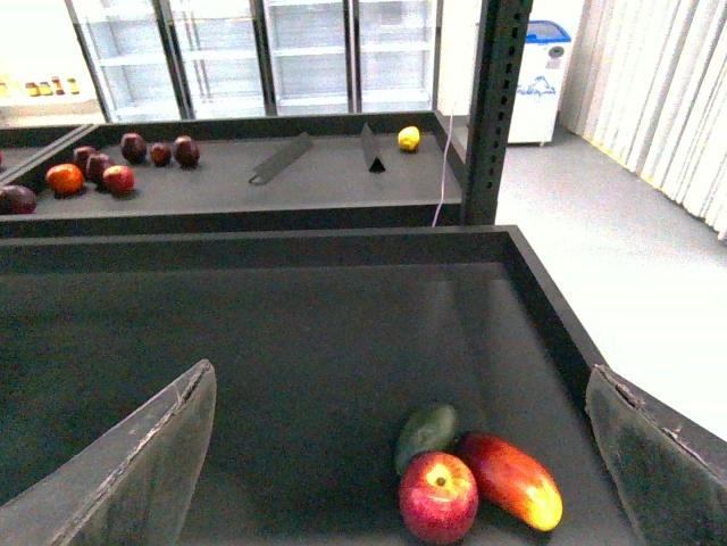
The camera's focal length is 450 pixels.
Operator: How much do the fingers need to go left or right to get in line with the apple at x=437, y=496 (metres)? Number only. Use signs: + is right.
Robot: 0.062
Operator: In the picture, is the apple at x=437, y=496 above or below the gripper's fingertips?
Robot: below
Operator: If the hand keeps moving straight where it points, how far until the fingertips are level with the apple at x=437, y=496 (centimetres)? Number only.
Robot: 19.3
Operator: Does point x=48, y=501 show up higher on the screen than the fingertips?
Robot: no
